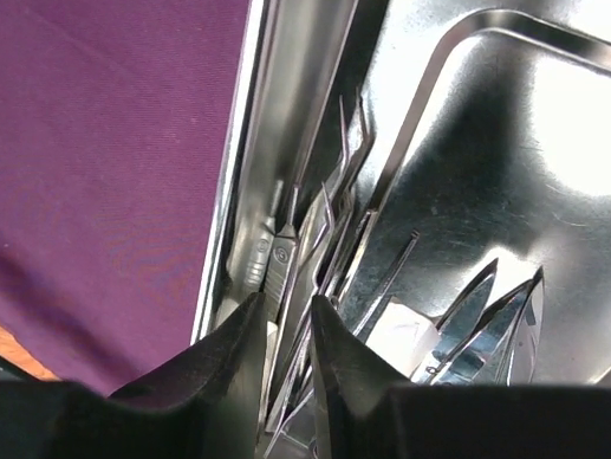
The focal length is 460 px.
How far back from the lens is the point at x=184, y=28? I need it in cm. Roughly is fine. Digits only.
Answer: 15
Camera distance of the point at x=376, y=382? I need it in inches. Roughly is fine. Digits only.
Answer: 3
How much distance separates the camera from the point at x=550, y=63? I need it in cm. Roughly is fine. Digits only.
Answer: 11
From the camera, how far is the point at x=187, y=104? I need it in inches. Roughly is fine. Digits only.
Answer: 6
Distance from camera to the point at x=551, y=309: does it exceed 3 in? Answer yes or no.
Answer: yes
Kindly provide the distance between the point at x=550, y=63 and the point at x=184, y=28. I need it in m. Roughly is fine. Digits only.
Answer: 0.11
